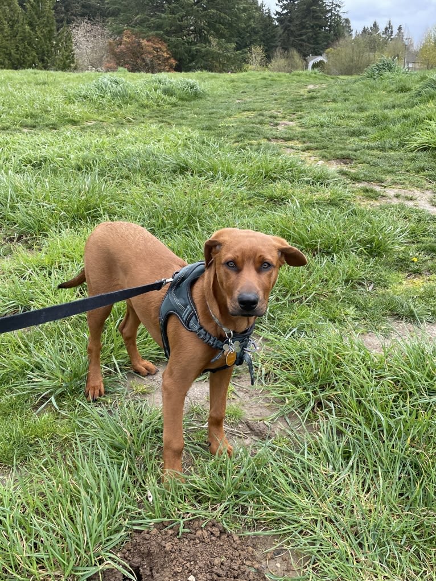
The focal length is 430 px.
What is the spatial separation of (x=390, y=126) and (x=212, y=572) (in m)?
8.77

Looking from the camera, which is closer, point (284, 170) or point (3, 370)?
point (3, 370)

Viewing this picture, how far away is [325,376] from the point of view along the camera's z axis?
9.00 ft

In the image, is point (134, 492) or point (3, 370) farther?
point (3, 370)

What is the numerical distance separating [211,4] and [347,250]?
35.0 metres

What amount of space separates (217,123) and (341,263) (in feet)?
21.0

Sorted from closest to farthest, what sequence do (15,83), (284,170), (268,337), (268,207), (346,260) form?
(268,337)
(346,260)
(268,207)
(284,170)
(15,83)

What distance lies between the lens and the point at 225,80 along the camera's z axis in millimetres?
16656

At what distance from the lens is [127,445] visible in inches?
91.8

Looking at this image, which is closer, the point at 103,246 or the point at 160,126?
the point at 103,246

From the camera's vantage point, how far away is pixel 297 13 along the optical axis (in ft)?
155

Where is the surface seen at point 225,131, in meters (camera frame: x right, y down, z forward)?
(0.14, -3.15, 8.49)

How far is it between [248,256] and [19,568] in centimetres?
163

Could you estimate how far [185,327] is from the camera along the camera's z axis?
2102 millimetres

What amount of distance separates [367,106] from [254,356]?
31.1 ft

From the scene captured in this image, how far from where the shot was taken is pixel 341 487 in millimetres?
2127

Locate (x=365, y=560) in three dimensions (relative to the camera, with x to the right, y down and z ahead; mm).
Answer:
(635, 1164, 1846)

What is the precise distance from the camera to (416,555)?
1.89 metres

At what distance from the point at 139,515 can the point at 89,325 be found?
1.21m

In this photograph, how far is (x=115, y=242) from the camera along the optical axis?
101 inches

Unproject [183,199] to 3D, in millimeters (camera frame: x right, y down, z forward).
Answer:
(-389, -1030, 4840)

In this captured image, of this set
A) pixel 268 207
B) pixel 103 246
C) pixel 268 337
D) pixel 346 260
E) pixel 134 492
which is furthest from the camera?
pixel 268 207

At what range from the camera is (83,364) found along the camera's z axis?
2908 mm
